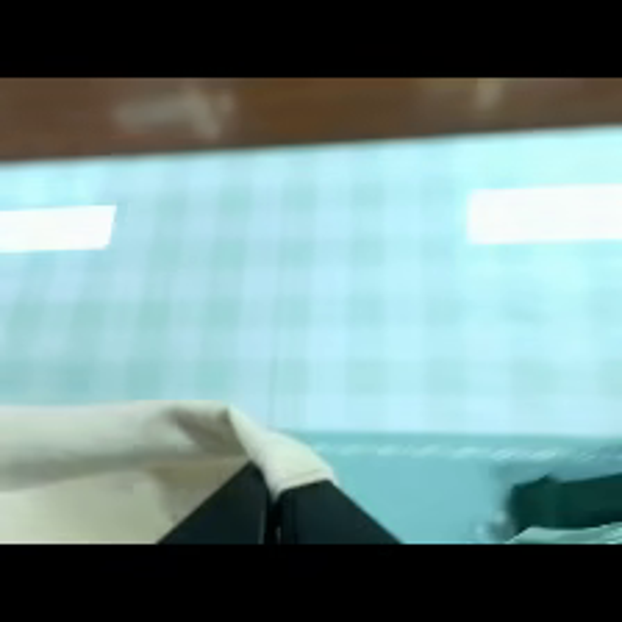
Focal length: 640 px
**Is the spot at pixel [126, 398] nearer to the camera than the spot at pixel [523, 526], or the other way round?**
the spot at pixel [523, 526]

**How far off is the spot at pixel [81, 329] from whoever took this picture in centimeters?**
73.1 centimeters

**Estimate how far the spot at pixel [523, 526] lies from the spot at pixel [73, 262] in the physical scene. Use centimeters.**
56.9 centimeters

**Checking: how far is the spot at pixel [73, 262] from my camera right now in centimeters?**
77.1 centimeters

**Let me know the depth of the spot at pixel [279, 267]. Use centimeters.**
71.9 centimeters

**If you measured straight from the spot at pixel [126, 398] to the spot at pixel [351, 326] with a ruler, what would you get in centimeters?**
25.3 centimeters

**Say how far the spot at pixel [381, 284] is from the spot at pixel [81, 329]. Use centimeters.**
34.3 centimeters

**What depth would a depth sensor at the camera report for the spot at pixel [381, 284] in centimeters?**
68.8 centimeters

